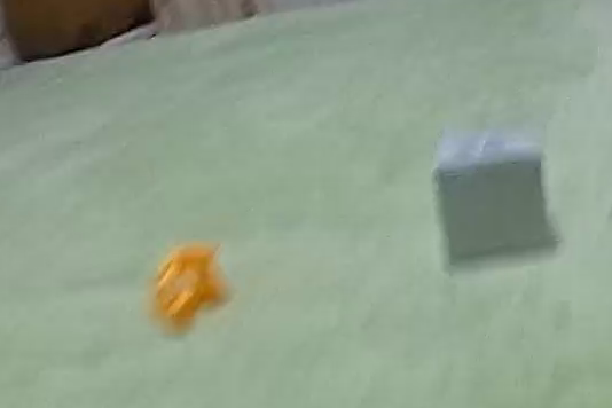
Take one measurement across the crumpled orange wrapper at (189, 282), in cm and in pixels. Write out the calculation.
Physical span: about 5.3 cm
Opposite edges: (150, 313), (217, 261)
Span in the image = sqrt((217 - 150)^2 + (313 - 261)^2) = 85 px
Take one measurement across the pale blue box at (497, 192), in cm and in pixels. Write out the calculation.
Physical span: about 6.4 cm
Opposite edges: (437, 202), (544, 185)
Span in the image = sqrt((544 - 437)^2 + (202 - 185)^2) = 108 px
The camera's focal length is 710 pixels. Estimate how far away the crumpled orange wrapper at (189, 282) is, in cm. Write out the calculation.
Distance = focal length * physical span / span in the image = 710 * 5.3 / 85 = 44.3 cm
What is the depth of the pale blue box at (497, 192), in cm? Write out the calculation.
Distance = focal length * physical span / span in the image = 710 * 6.4 / 108 = 42.1 cm
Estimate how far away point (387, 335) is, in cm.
35.0
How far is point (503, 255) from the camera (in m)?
0.40
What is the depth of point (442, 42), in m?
0.97
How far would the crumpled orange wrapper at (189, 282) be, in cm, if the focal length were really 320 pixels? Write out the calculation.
Distance = focal length * physical span / span in the image = 320 * 5.3 / 85 = 20.0 cm
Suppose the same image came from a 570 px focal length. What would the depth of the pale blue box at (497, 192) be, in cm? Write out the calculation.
Distance = focal length * physical span / span in the image = 570 * 6.4 / 108 = 33.8 cm
